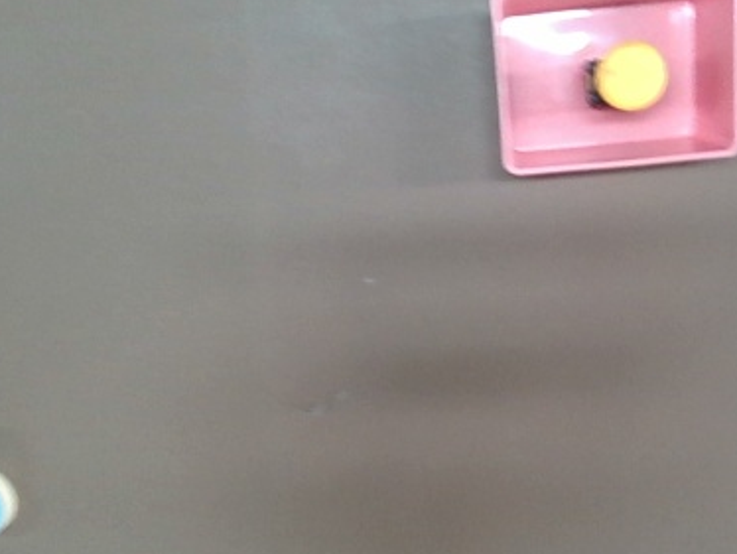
Q1. To reach the pink box at [556, 24] from the image centre, should the gripper move towards or away from the image's left edge?
A1. away from

Q2. Does the pink box at [556, 24] come after or before the image centre in a left-to-right scan?
A2. after

